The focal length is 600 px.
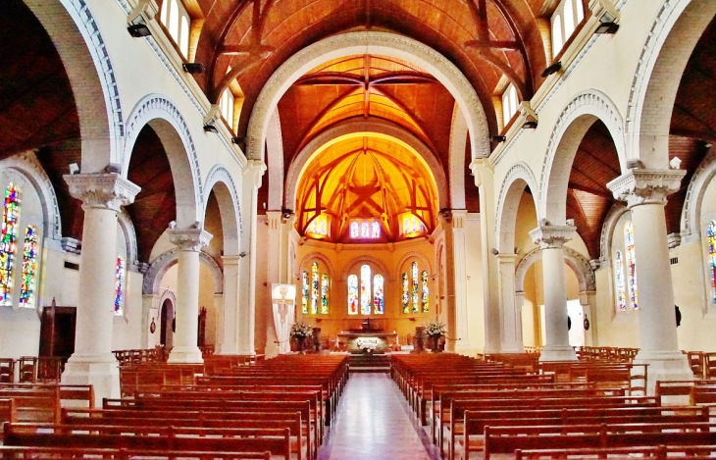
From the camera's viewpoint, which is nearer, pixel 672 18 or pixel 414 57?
pixel 672 18

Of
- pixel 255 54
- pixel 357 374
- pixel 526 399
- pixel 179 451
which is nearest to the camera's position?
pixel 179 451

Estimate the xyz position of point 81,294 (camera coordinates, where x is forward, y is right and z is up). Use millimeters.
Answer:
(10953, -5047, -1183)

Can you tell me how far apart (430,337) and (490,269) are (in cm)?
1150

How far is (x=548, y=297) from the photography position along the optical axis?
16656 mm

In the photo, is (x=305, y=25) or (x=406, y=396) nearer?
(x=406, y=396)

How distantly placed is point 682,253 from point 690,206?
1.63 m

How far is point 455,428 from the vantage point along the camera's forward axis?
780cm

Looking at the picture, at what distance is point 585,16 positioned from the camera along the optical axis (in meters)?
14.2

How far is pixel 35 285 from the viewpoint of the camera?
19.8 metres

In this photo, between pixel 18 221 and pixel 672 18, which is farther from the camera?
pixel 18 221

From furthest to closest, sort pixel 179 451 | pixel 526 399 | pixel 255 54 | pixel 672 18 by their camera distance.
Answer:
pixel 255 54 > pixel 672 18 > pixel 526 399 > pixel 179 451

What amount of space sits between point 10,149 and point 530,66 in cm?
1550

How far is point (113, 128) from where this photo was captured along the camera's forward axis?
11.1 metres

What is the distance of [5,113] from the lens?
15961mm

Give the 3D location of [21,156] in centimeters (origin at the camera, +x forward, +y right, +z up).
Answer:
(1888, -1061, 232)

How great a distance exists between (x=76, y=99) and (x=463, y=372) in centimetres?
916

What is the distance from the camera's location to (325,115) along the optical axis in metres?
29.7

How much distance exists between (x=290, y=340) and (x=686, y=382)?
2424 centimetres

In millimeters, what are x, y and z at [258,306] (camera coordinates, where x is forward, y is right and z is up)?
(28422, -4722, -3629)

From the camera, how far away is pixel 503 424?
600cm

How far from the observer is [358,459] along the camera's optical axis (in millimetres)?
8359

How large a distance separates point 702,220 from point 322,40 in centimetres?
1468
